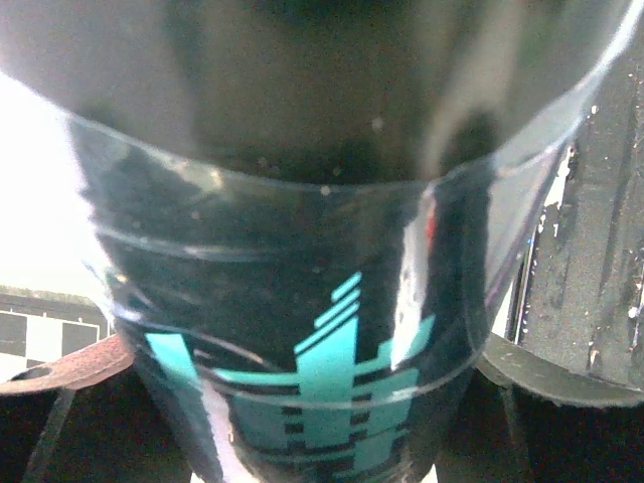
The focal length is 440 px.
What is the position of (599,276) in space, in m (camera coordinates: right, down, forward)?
(0.169, 0.021, 0.256)

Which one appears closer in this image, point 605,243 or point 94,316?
point 605,243

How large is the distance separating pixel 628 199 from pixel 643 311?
0.067m

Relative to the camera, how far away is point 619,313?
0.253 m

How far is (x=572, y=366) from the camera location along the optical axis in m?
0.263

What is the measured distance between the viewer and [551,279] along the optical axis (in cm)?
26.5

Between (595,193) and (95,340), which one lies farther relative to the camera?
(95,340)

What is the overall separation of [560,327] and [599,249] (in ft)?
0.175

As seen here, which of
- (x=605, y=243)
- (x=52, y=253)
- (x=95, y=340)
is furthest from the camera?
(x=52, y=253)

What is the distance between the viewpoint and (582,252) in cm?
25.9

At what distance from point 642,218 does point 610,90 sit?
0.260 feet

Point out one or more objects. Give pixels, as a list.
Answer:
- tube (314,303)

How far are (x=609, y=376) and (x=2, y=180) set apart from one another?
499 millimetres

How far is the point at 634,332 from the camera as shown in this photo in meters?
0.250

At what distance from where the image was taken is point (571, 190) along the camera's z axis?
0.261m

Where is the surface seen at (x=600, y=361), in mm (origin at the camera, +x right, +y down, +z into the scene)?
(170, 73, 257)

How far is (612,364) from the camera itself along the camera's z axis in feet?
0.836

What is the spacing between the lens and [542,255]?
26.7 cm
